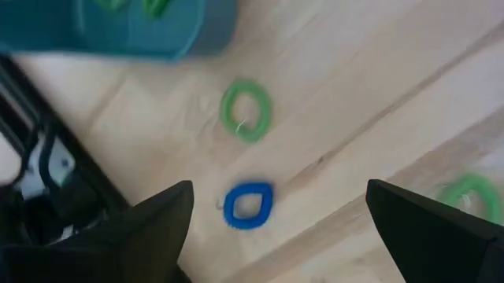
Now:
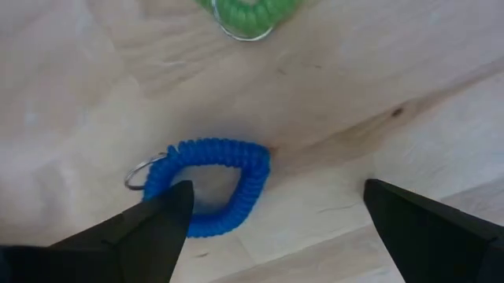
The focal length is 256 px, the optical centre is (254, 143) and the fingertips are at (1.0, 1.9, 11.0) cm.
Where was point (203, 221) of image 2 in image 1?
[249, 220]
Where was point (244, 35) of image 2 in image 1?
[252, 141]
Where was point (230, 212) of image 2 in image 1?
[260, 215]
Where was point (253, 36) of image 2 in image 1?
[255, 141]
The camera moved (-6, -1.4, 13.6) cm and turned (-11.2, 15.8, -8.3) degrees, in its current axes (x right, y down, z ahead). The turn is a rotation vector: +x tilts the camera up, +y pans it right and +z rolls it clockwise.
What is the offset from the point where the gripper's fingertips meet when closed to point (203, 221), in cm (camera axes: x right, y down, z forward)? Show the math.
Same point in image 1: (249, 220)
Lens distortion: small
With the camera's turn undone = (249, 220) rotated by (11.2, -15.8, 8.3) degrees = (170, 163)
Disparity in y = 163 - 221 = -58 px
Pixels from centre = 163 - 143 = 20 px
Depth = (focal length × move down - pixels from centre × move ahead) / disparity = (256 × (-1.4) - 20 × 13.6) / (-58) = (-358.4 - 272) / (-58) = -630.4 / (-58) = 10.9 cm
Right of the camera = (x - centre x) × depth / focal length = (203 - 254) × 10.9 / 256 = -2.2 cm
Down from the camera = (y - centre y) × depth / focal length = (221 - 143) × 10.9 / 256 = 3.3 cm
Offset = (right, down, depth) - fingertips = (-2.2, 3.3, 10.9) - (1.0, 1.9, 11.0) = (-3.2, 1.4, -0.1) cm
Would closing now pinch that exact spot? maybe
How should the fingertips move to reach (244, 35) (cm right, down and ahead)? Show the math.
Same point in image 1: (252, 141)
Lens distortion: small
With the camera's turn undone = (252, 141) rotated by (11.2, -15.8, 8.3) degrees = (183, 83)
Disparity in x = 183 - 244 = -61 px
Pixels from centre = 183 - 254 = -71 px
Depth = (focal length × move right - pixels from centre × move ahead) / disparity = (256 × (-6) - (-71) × 13.6) / (-61) = (-1536 - (-965.6)) / (-61) = -570.4 / (-61) = 9.4 cm
Right of the camera = (x - centre x) × depth / focal length = (244 - 254) × 9.4 / 256 = -0.4 cm
Down from the camera = (y - centre y) × depth / focal length = (35 - 143) × 9.4 / 256 = -4.0 cm
Offset = (right, down, depth) - fingertips = (-0.4, -4.0, 9.4) - (1.0, 1.9, 11.0) = (-1.4, -5.9, -1.6) cm
Would closing now pinch that exact spot? no
